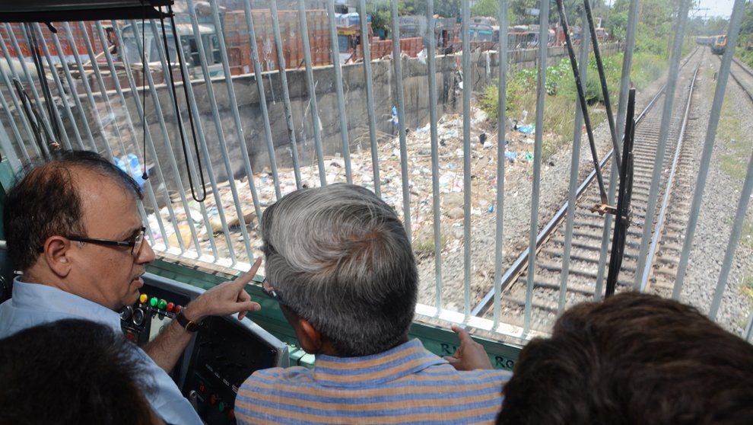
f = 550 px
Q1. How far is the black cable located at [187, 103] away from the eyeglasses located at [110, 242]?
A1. Approx. 44.8cm.

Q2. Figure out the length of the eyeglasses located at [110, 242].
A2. Approx. 17.8cm.

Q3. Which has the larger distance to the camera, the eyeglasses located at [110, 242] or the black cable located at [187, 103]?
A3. The black cable.

